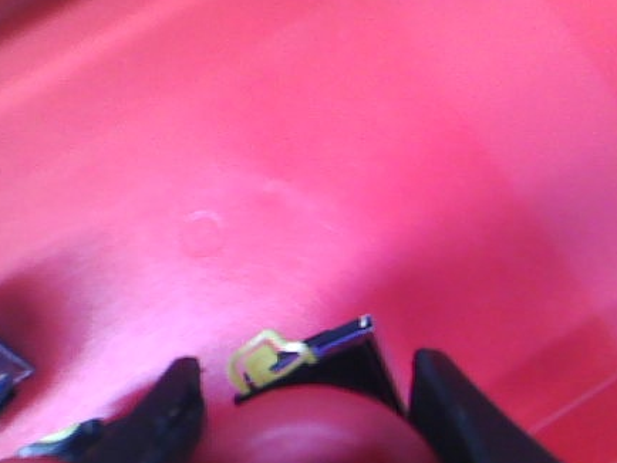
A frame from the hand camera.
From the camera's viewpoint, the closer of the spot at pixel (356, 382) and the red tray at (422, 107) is the spot at pixel (356, 382).
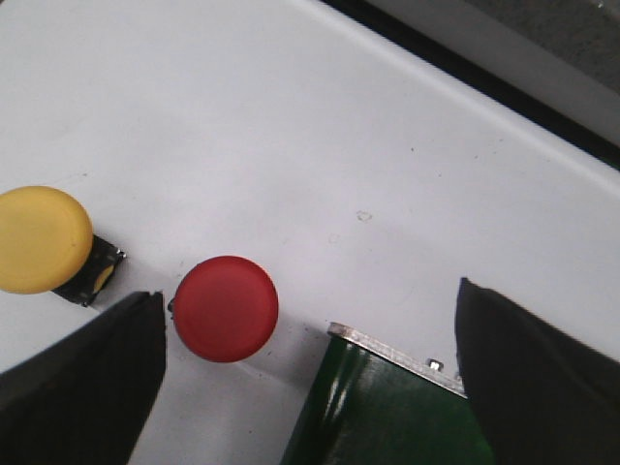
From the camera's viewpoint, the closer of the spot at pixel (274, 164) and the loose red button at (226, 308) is the loose red button at (226, 308).
